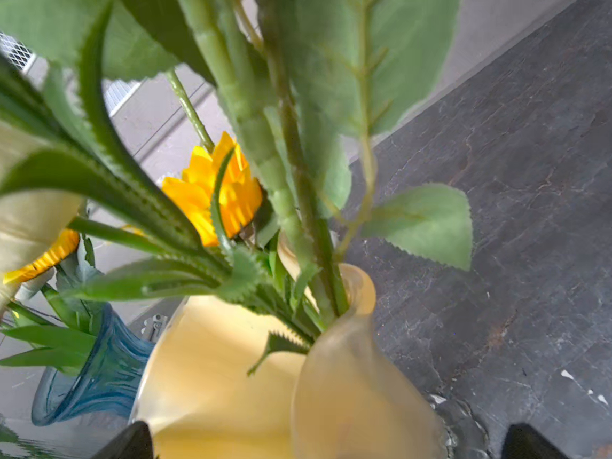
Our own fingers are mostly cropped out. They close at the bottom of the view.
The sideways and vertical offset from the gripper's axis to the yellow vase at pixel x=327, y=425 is 4 millimetres left and 25 millimetres down.
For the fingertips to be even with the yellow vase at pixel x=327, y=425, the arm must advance 23 millimetres.
